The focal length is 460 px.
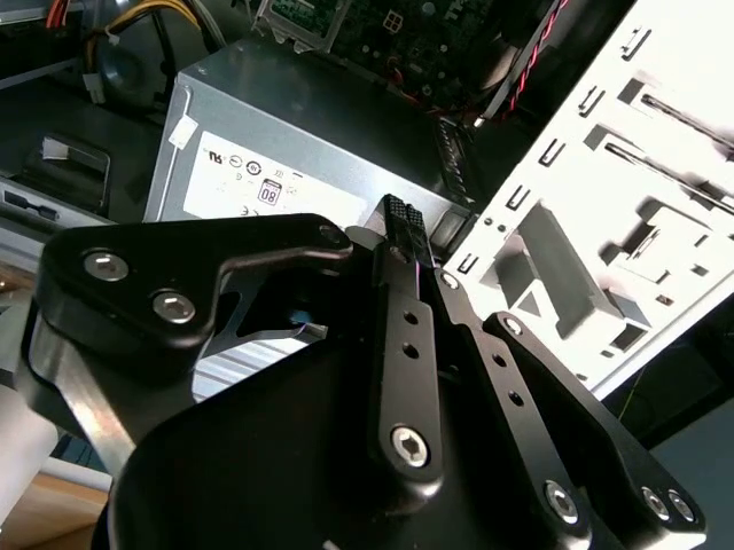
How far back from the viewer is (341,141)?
203 millimetres

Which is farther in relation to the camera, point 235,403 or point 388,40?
point 388,40

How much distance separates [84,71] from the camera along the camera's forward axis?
313 mm

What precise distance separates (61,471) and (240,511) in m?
1.135

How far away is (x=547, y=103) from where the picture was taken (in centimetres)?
18.1

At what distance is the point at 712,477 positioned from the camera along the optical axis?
1704mm

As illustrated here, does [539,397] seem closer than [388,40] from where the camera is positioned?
Yes

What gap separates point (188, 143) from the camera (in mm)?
198

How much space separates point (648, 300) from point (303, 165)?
1.243 ft

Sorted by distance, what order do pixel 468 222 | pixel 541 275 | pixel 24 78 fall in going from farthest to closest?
pixel 541 275
pixel 24 78
pixel 468 222

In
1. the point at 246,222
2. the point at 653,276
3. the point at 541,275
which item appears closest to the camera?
the point at 246,222

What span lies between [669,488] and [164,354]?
9.4cm

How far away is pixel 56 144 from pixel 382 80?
202mm

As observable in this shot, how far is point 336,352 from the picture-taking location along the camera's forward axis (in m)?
0.091

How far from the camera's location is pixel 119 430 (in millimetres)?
66

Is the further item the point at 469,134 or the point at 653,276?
the point at 653,276

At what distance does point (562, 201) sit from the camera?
14.62 inches

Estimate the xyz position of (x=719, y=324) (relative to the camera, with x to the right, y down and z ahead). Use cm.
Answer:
(117.2, 17.3, 148.5)

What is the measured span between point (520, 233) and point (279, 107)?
0.839 ft

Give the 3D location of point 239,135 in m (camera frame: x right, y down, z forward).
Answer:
(-0.055, -0.059, 0.195)

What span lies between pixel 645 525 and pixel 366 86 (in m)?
0.283

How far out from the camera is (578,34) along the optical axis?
167 mm

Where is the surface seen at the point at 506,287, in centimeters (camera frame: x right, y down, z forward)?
(12.6, 1.3, 40.6)
